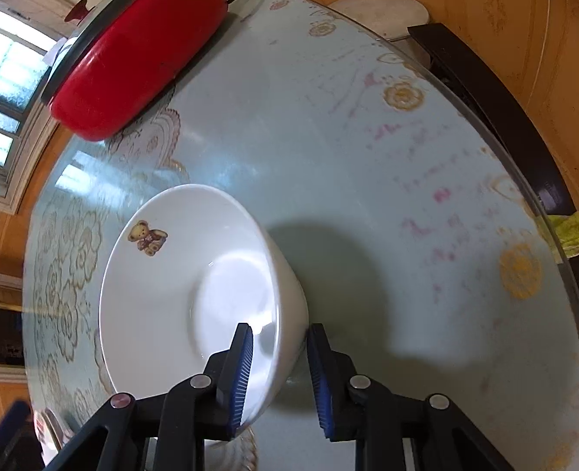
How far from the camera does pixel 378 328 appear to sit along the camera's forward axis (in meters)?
0.118

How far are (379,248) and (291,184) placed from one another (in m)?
0.066

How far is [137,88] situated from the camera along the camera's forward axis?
0.811 ft

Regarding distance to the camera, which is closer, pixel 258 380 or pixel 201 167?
pixel 258 380

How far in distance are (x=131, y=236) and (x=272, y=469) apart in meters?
0.160

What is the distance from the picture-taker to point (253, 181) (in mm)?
175

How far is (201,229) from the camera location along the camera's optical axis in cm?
13.7

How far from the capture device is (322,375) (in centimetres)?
8.0

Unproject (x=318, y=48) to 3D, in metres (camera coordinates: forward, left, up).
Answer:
(0.191, -0.027, 0.165)

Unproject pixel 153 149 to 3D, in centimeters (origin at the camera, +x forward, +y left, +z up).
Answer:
(24.9, 14.4, 9.6)

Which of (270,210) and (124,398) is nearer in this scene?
(124,398)

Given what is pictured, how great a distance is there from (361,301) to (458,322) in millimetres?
51

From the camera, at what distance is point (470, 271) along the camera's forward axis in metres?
0.106

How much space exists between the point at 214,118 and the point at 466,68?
0.692 meters

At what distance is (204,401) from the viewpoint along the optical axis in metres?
0.065

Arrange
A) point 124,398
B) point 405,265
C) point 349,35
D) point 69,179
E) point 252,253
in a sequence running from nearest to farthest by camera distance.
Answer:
point 124,398 < point 405,265 < point 252,253 < point 349,35 < point 69,179

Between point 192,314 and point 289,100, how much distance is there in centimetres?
16.7

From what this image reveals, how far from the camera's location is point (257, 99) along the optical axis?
0.656 feet

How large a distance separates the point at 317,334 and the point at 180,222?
0.289ft

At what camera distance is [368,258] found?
0.428 ft

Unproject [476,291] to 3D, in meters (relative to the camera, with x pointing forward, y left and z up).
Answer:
(0.103, -0.090, -0.025)

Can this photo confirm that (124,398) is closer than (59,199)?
Yes

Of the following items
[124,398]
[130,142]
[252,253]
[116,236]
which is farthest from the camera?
[130,142]
